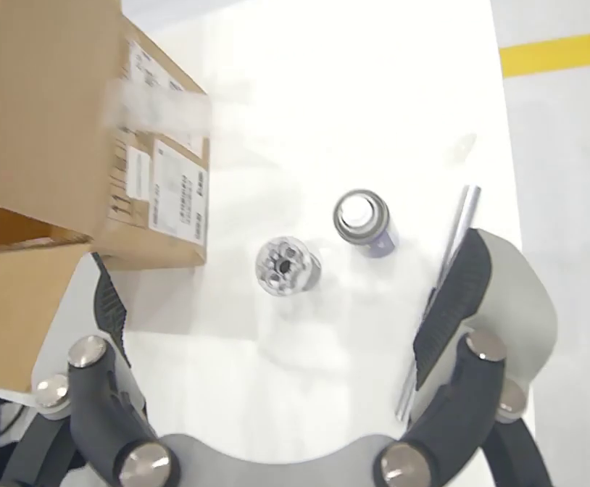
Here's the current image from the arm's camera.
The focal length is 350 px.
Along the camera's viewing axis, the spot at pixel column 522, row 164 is 0.87 metres out.
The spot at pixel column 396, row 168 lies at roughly 0.37 metres from the camera.
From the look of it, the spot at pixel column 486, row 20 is 0.35 metres from the camera.
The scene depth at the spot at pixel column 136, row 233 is 0.34 metres.
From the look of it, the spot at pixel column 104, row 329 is 0.09 metres from the camera.
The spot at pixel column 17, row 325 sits 0.28 metres from the camera.
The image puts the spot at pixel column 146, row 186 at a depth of 0.35 metres.
